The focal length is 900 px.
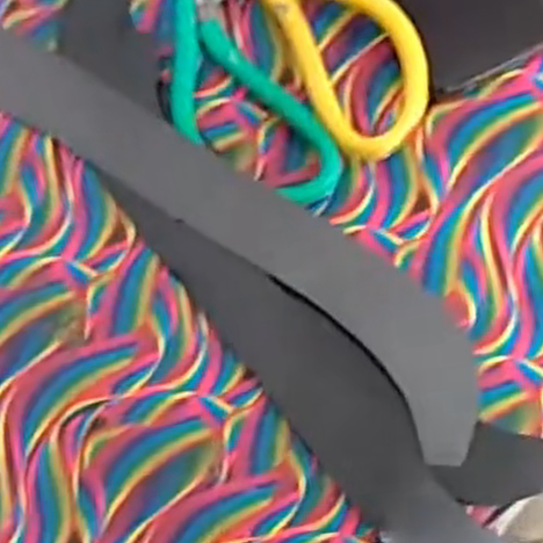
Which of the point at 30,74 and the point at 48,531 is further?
the point at 30,74

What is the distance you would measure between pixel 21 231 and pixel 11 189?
0.062 feet

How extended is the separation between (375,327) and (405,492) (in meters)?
0.07

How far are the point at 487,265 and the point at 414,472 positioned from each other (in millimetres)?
94

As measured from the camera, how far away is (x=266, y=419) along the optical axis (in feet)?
1.20

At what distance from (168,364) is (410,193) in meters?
0.13

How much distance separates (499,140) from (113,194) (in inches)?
6.64

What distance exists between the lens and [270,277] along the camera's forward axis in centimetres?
37.2

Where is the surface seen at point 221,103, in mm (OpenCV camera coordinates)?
(-22, -72, 404)

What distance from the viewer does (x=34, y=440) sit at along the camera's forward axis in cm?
36.9

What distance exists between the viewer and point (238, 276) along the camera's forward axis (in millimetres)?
373

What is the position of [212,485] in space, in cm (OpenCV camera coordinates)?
(-2.4, 8.6, 35.9)

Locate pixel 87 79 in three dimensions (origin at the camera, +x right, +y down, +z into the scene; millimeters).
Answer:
(-79, -82, 406)

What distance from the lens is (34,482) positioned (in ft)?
1.20

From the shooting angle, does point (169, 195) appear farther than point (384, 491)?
Yes

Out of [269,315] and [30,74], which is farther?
[30,74]

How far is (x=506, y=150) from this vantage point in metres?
0.40

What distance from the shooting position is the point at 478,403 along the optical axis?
0.36 meters

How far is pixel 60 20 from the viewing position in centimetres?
41.9

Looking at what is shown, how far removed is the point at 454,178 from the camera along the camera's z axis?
1.287 ft

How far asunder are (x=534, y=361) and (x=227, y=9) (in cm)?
20.5
